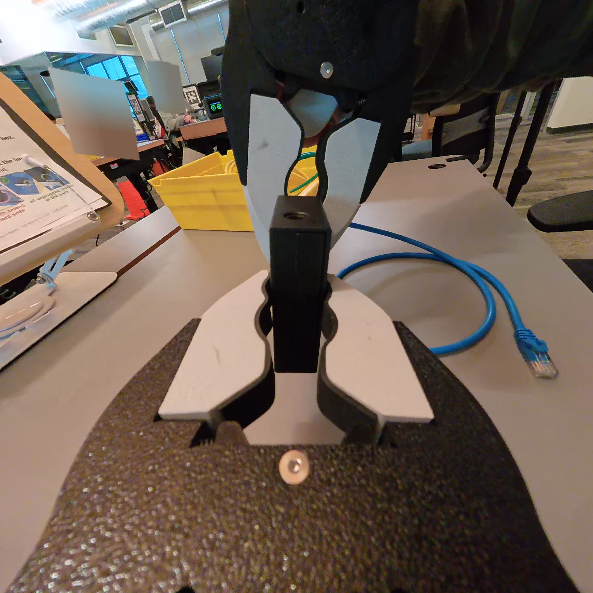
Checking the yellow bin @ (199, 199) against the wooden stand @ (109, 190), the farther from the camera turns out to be the yellow bin.
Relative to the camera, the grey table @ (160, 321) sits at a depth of 29.7 centimeters.
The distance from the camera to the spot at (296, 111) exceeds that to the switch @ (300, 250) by 4.3 centimeters.
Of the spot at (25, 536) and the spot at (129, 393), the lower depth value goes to the spot at (129, 393).
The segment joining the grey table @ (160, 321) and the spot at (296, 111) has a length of 26.2 centimeters.
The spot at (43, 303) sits 36.3 centimeters from the camera.
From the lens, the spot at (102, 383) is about 23.8 centimeters away.
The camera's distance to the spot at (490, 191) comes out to 40.6 centimeters.
